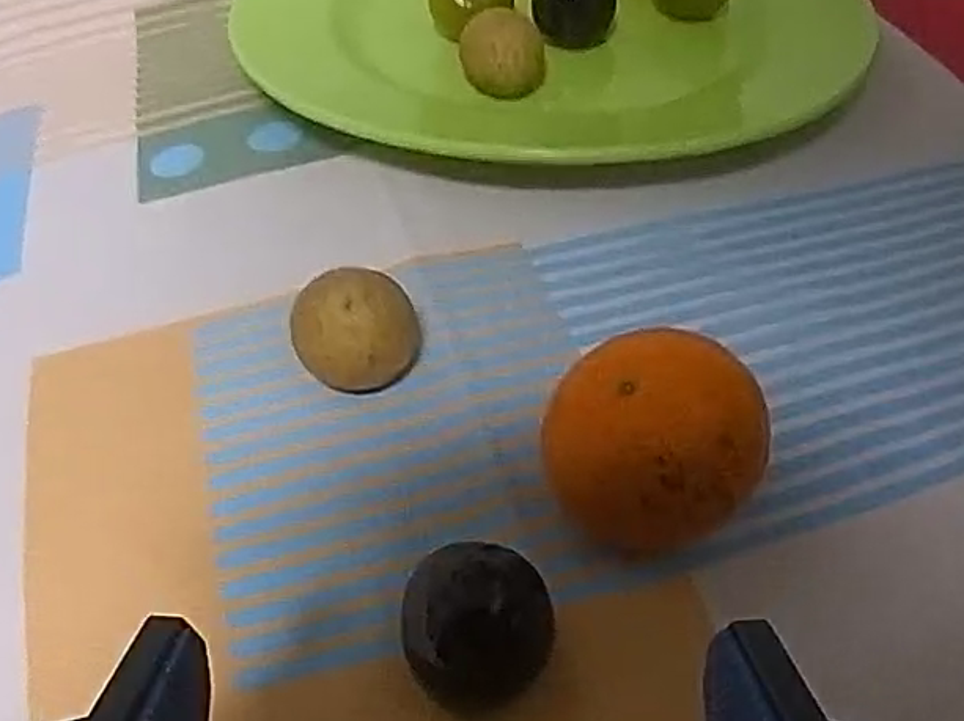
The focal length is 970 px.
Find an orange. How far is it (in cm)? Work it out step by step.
Position in the image: (654, 439)
Opposite edges: (556, 497), (753, 379)
Span in pixels = √((753 - 556)² + (497 - 379)²) = 230 px
Physical span ≈ 4.1 cm
Distance = focal length · physical span / span in pixels = 970 · 4.1 / 230 = 17.3 cm
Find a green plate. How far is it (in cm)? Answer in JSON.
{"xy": [331, 29], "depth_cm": 30.6}
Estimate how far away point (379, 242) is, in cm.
24.6
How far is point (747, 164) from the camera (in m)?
0.262
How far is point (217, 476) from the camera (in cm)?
19.8
